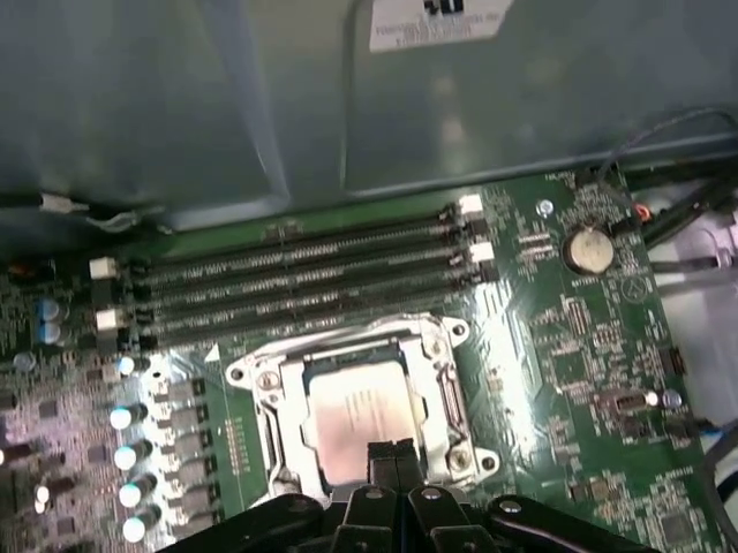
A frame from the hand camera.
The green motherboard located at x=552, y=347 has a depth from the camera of 0.199 metres.
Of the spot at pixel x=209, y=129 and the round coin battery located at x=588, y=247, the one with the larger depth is the round coin battery located at x=588, y=247.
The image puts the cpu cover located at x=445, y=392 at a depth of 0.187 metres.
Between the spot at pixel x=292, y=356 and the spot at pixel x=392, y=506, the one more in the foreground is the spot at pixel x=392, y=506.
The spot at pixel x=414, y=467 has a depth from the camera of 0.136 metres.
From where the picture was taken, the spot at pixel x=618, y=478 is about 0.193 metres away.
